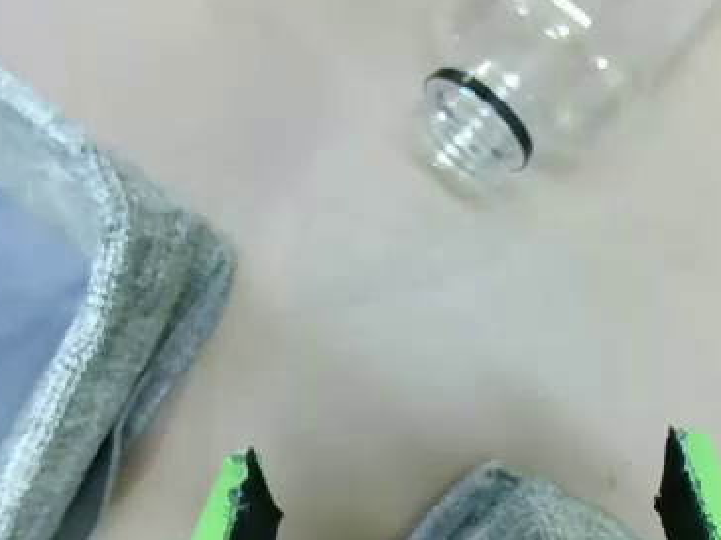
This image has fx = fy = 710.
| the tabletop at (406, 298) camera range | 25.4 cm |
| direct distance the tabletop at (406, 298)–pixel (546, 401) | 6.3 cm |
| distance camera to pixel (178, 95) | 26.3 cm |
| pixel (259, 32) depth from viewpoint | 26.6 cm |
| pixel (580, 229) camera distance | 25.8 cm |
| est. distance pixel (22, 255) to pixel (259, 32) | 12.2 cm |
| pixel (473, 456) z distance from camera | 24.8 cm |
